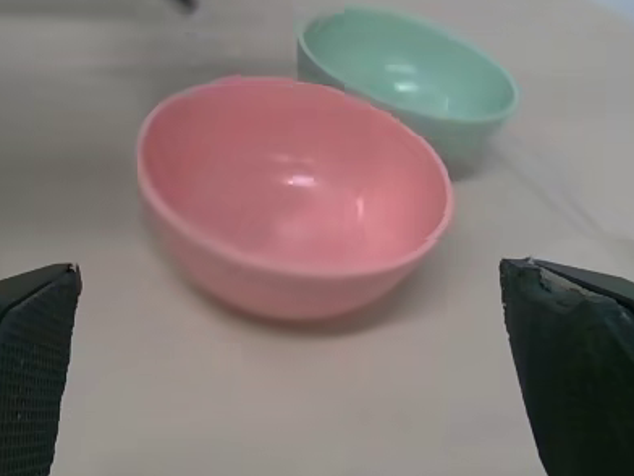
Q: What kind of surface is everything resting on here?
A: Things are resting on a smooth, pale, off-white surface.
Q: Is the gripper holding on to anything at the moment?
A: No, its fingers are open and not holding anything.
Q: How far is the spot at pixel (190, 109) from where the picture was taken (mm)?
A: 283 mm
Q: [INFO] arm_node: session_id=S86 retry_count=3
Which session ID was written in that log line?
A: S86
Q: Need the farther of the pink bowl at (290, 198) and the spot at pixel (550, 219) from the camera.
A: The spot at pixel (550, 219)
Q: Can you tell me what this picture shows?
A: A pink bowl sits in front of a mint-green bowl on a pale surface, with two dark gripper fingers at the left and right edges.
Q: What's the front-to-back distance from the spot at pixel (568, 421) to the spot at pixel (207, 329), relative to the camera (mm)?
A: 172 mm
